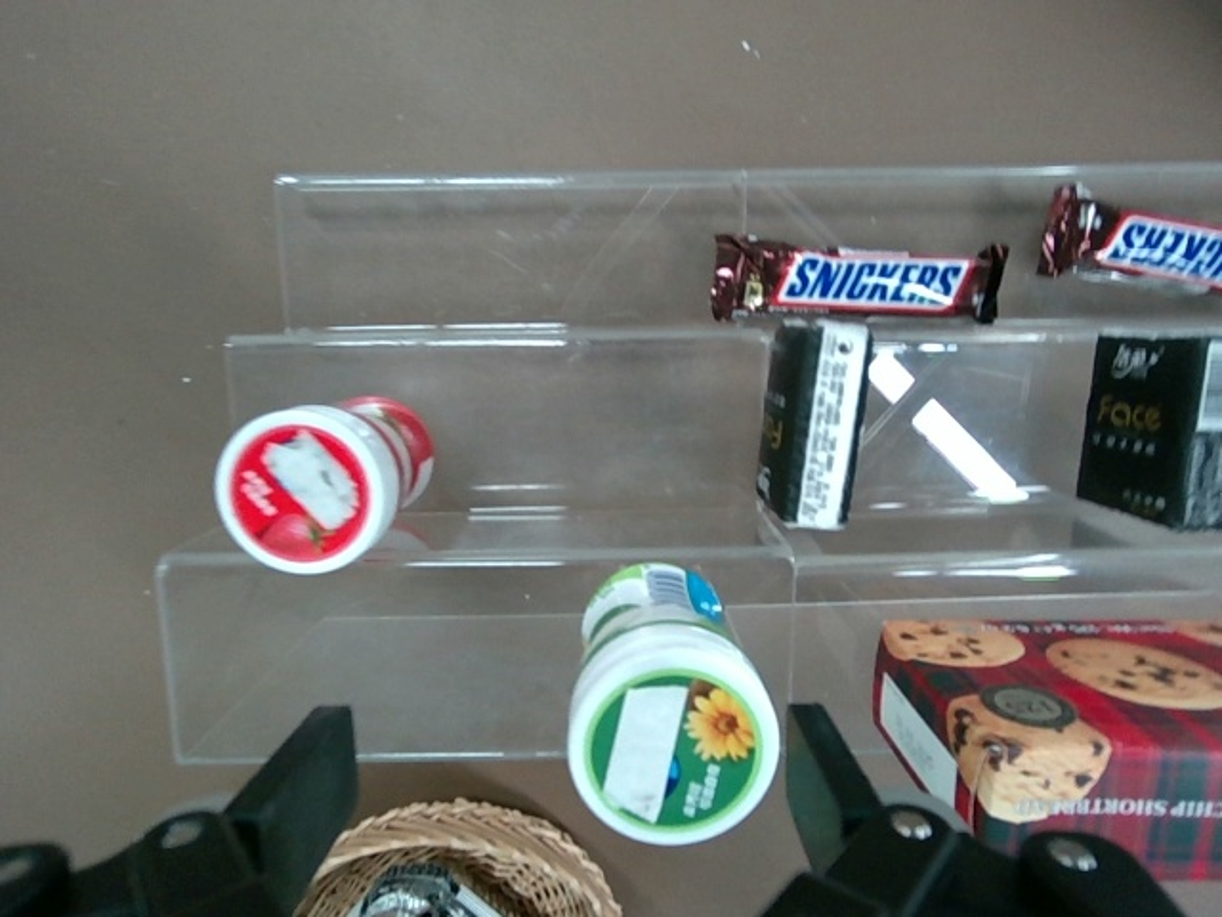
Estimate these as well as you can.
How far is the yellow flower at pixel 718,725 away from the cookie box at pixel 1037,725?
90 mm.

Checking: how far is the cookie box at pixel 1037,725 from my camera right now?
198 mm.

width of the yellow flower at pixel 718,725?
13 mm.

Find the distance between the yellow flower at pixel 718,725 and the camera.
184 mm.

